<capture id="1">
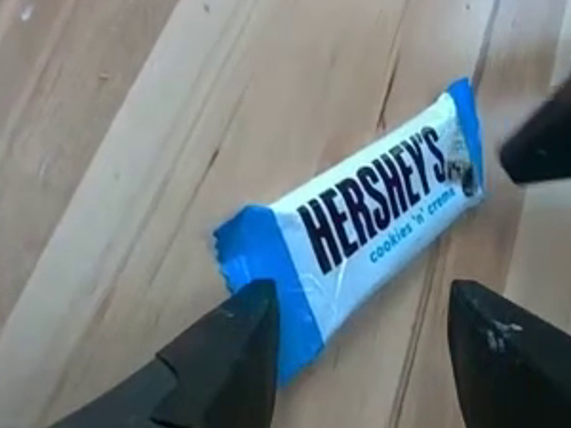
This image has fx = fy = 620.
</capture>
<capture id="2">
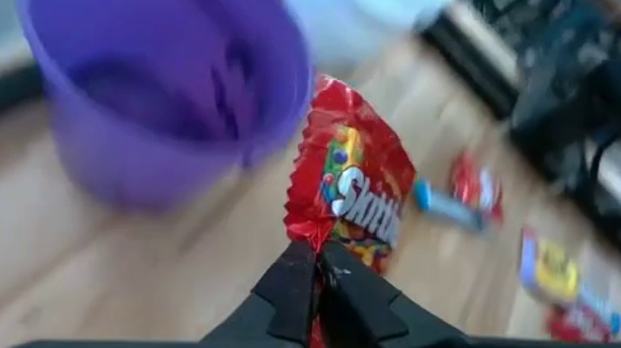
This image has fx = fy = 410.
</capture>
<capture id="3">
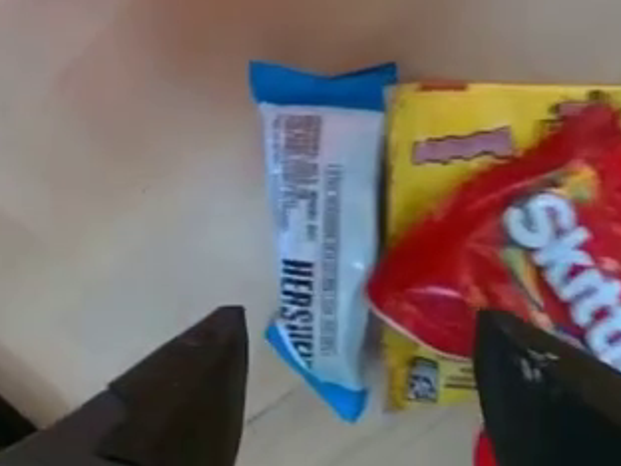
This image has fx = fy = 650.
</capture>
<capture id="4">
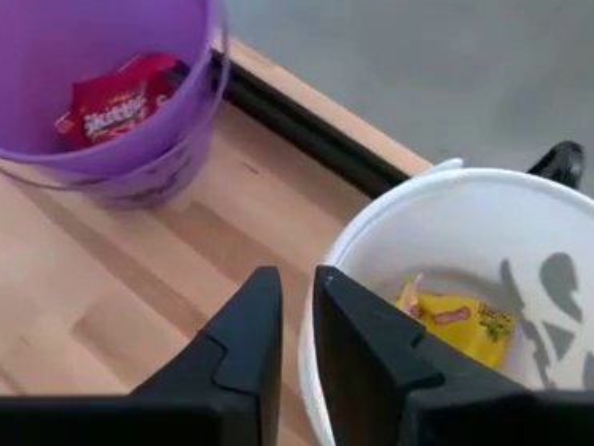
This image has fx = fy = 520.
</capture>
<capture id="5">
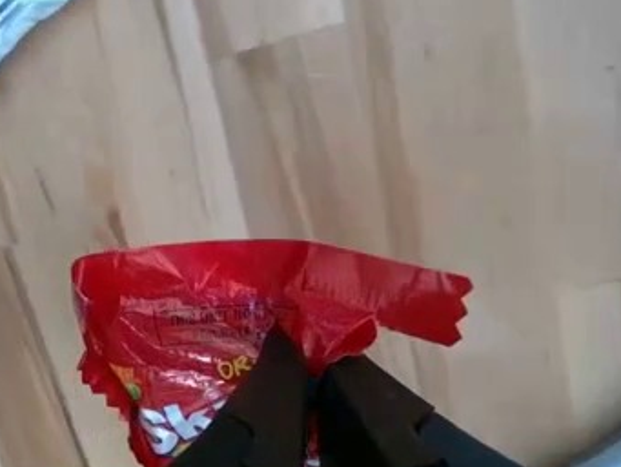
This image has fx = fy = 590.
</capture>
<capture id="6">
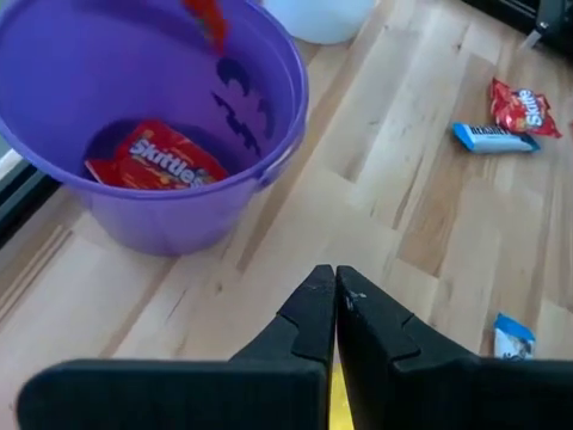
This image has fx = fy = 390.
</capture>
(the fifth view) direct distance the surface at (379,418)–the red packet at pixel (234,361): 4.3 cm
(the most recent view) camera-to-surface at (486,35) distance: 45.4 cm
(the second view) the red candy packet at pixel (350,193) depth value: 11.8 cm
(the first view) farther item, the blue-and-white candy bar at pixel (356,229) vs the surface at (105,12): the blue-and-white candy bar at pixel (356,229)
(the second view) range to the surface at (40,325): 20.9 cm
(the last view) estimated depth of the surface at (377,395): 6.6 cm
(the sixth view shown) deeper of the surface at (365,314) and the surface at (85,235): the surface at (85,235)
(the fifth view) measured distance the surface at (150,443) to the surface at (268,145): 10.0 cm
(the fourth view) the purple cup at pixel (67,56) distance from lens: 32.4 cm
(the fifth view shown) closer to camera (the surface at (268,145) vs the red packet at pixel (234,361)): the red packet at pixel (234,361)
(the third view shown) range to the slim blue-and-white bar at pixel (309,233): 14.6 cm
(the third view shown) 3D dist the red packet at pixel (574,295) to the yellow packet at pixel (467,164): 3.7 cm
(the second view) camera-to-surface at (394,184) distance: 13.7 cm
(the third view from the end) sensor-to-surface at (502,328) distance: 29.8 cm
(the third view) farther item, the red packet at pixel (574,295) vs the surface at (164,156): the surface at (164,156)
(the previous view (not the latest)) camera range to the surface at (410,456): 6.3 cm
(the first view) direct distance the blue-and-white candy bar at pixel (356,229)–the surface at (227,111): 3.8 cm
